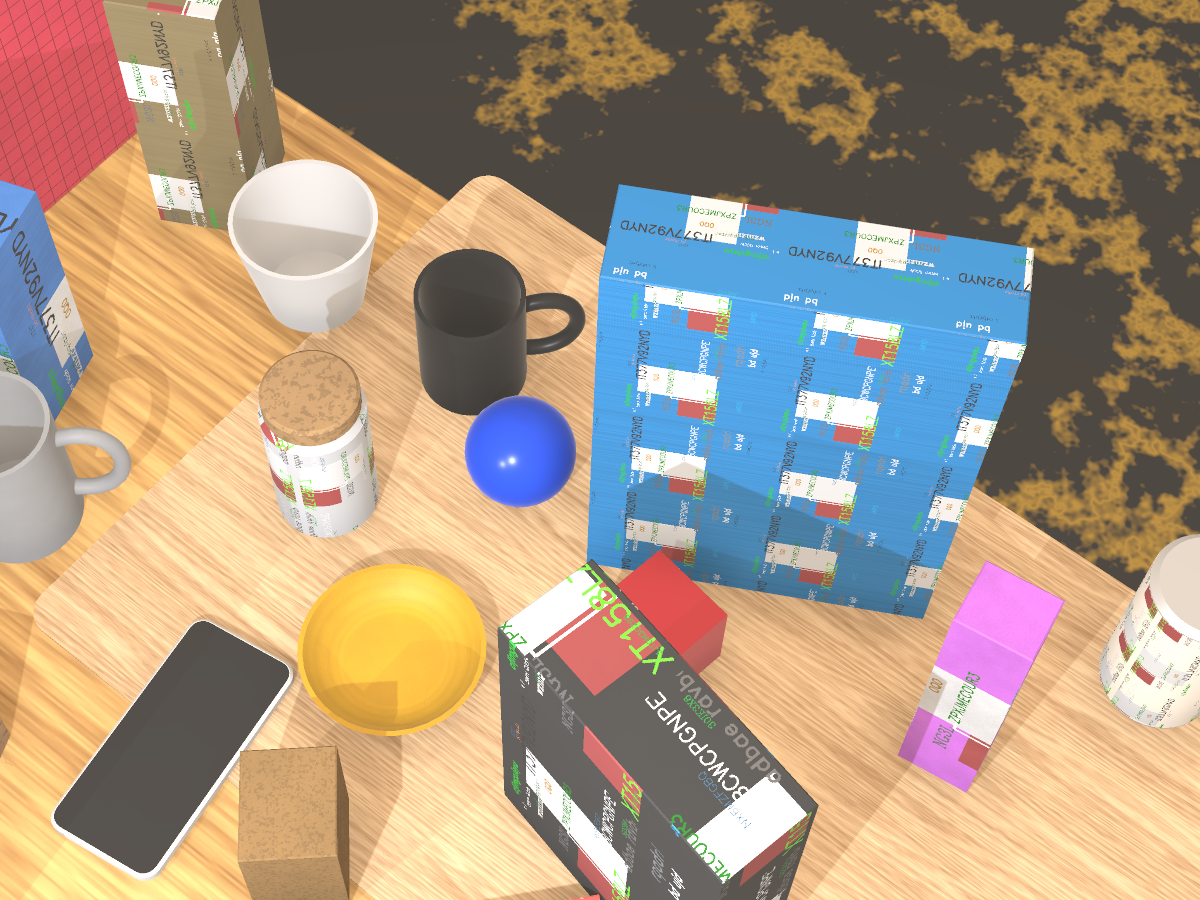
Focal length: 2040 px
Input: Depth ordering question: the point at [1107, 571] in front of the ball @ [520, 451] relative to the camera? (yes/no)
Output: no
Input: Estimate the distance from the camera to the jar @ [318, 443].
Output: 112.3cm
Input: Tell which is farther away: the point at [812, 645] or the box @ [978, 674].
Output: the point at [812, 645]
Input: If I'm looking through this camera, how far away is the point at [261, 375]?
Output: 127.8cm
